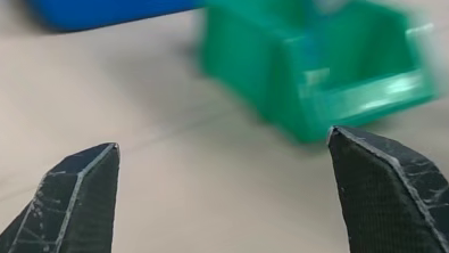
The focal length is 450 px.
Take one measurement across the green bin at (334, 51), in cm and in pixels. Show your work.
Real span ~ 16.1 cm
Opposite edges: (203, 68), (422, 40)
Span in pixels = sqrt((422 - 203)**2 + (68 - 40)**2) = 221 px
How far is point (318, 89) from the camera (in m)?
0.268
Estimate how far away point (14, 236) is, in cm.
6.5
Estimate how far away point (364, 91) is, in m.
0.283
